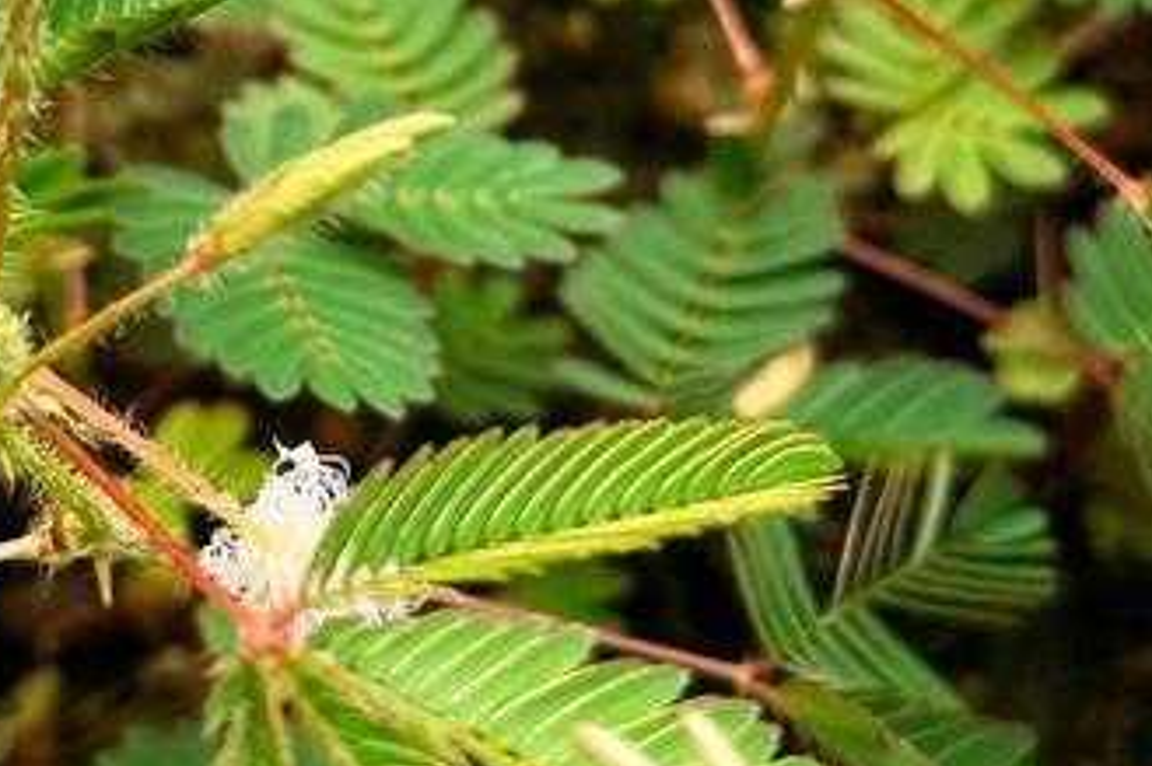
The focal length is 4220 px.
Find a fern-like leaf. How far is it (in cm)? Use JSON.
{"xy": [558, 501], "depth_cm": 25.2}
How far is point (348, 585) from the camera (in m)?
0.249
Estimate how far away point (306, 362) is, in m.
0.313
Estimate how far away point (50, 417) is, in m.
0.257
